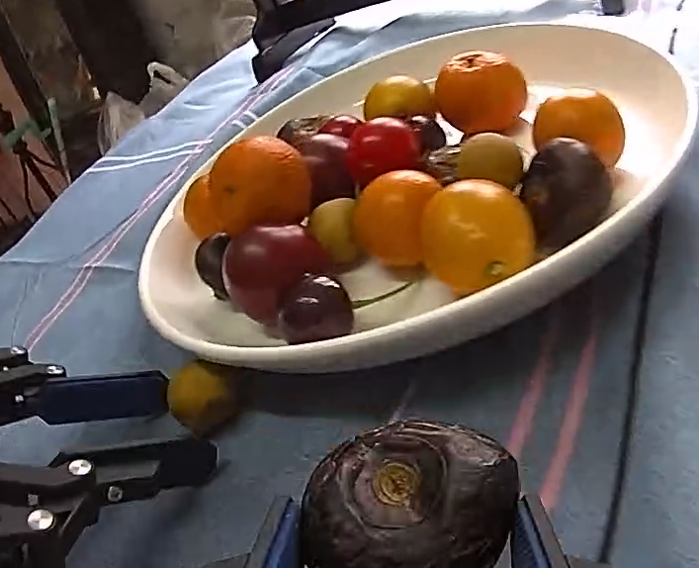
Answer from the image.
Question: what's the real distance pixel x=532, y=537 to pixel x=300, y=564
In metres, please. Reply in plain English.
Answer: That's roughly 0.049 meters.

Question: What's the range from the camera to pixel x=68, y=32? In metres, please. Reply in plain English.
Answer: 1.534 meters from the camera.

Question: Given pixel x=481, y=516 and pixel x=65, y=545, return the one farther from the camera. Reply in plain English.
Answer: Pixel x=65, y=545 is more distant.

